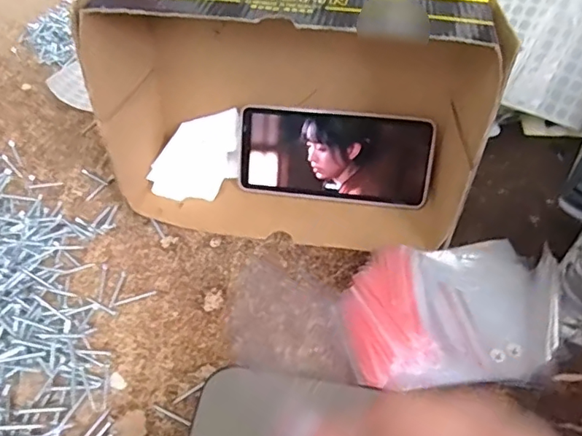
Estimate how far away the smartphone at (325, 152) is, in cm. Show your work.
Edge pixels: (240, 149), (432, 165)
True span across the line of sight ≈ 16.7 cm
Span in the image = √((432 - 240)² + (165 - 149)²) = 193 px
Focal length ≈ 530 px
Distance from the camera = focal length × true span / span in the image = 530 × 16.7 / 193 = 45.9 cm
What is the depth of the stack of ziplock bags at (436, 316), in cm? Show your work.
Edge pixels: (343, 321), (558, 309)
True span across the line of sight ≈ 15.8 cm
Span in the image = √((558 - 343)² + (321 - 309)²) = 215 px
Distance from the camera = focal length × true span / span in the image = 530 × 15.8 / 215 = 38.9 cm
